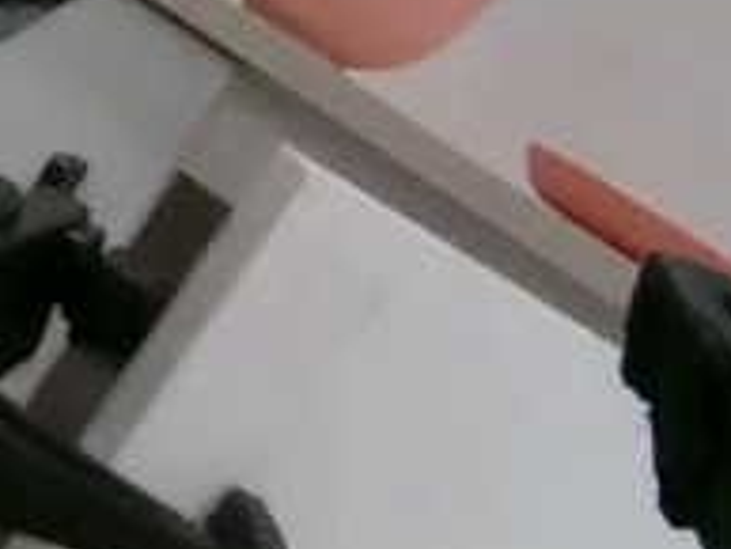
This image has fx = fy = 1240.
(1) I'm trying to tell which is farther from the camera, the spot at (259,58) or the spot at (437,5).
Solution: spot at (437,5)
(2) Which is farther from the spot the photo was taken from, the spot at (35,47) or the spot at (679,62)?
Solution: spot at (679,62)
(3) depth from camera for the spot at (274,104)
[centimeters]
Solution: 54.5
